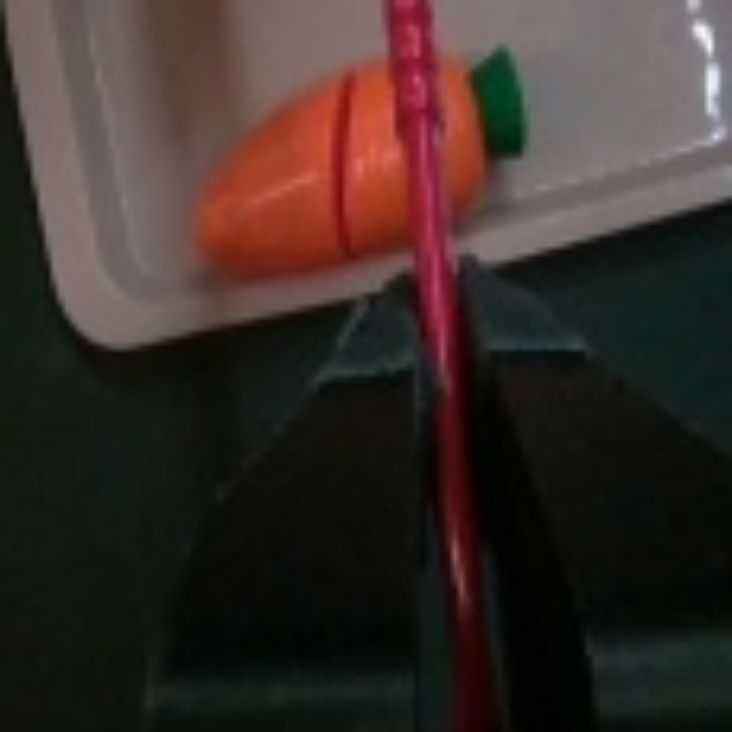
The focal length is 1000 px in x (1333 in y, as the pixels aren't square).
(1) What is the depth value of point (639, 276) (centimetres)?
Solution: 25.0 cm
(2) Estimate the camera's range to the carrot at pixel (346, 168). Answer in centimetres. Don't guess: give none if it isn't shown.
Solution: 22.2 cm
